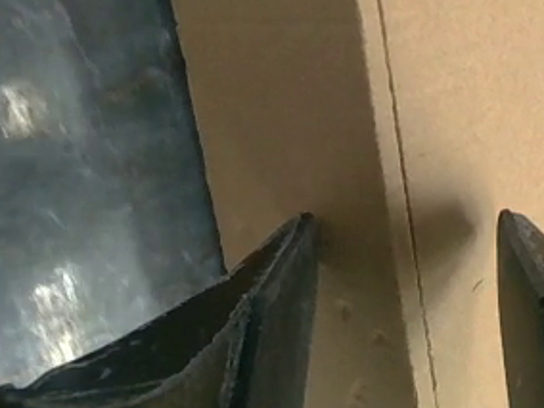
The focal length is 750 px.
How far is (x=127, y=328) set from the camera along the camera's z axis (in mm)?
190

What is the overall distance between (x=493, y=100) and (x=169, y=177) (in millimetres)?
81

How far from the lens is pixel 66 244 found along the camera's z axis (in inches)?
7.03

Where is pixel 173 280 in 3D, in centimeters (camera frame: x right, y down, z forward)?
(-2.3, 1.8, 19.5)

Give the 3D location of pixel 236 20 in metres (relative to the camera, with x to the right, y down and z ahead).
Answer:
(-0.007, -0.037, 0.153)

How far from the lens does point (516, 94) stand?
0.506 feet

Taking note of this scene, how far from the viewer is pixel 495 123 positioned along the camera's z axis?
151mm

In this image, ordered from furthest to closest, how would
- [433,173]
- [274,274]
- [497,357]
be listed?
[497,357]
[433,173]
[274,274]

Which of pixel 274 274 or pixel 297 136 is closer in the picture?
pixel 274 274

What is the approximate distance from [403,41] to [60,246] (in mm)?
91

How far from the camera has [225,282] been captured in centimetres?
11.1

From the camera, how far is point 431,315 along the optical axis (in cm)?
14.7

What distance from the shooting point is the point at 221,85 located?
0.547ft

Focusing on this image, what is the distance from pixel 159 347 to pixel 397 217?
0.201 ft

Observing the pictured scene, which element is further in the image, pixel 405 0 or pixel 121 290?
pixel 121 290

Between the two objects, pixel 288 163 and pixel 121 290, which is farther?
pixel 121 290

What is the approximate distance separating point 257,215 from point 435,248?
0.045m

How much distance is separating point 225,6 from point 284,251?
0.058m

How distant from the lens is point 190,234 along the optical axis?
0.641 feet

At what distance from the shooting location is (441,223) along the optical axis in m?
0.145

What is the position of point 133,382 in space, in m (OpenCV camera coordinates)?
(-0.013, 0.017, 0.078)

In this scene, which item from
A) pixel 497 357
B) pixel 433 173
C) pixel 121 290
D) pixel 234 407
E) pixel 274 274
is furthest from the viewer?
pixel 121 290

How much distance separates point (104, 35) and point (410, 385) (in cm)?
10.1
